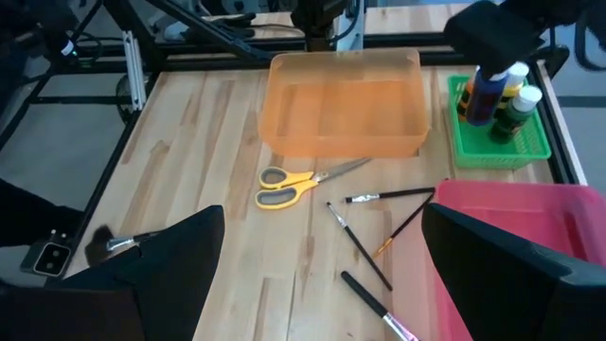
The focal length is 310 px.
[request] Along the camera's left-right direction, which way would the yellow scissors have to move to get farther from the blue paint bottle at pixel column 489, row 83: right or left?
[reply] left
[request] Suppose a tracker confused the two and placed the yellow scissors at the blue paint bottle at pixel column 489, row 83's location. In the image, is its error toward the right or left?
[reply] right
